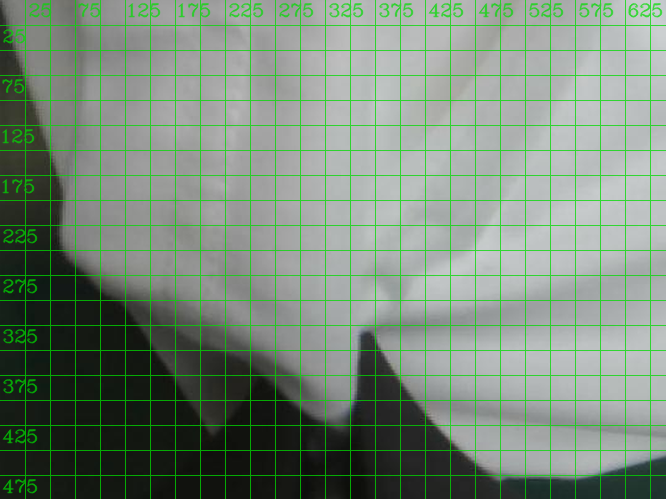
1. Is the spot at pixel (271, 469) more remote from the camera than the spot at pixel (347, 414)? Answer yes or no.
No.
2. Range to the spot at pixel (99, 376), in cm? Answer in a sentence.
The spot at pixel (99, 376) lies at roughly 11 cm from the camera.
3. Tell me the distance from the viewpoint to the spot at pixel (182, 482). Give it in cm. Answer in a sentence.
The depth of the spot at pixel (182, 482) is 7 cm.
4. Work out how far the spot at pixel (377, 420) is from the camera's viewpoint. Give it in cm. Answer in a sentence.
The range from the camera to the spot at pixel (377, 420) is 9 cm.
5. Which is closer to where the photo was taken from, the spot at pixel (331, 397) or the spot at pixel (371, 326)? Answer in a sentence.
Out of the spot at pixel (331, 397) and the spot at pixel (371, 326), closest to the camera is the spot at pixel (331, 397).
